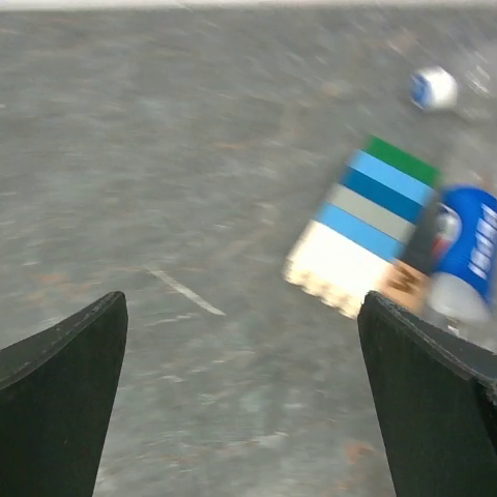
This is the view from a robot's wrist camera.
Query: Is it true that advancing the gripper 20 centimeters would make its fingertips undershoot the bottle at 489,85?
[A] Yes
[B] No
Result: [A] Yes
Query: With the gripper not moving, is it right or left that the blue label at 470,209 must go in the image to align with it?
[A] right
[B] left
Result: [B] left
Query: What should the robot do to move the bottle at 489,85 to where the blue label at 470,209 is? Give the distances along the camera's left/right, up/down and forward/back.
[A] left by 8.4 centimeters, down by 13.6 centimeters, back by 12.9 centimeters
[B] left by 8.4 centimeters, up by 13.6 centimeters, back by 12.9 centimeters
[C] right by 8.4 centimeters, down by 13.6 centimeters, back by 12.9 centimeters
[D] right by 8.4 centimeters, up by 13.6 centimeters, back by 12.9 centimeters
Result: [A] left by 8.4 centimeters, down by 13.6 centimeters, back by 12.9 centimeters
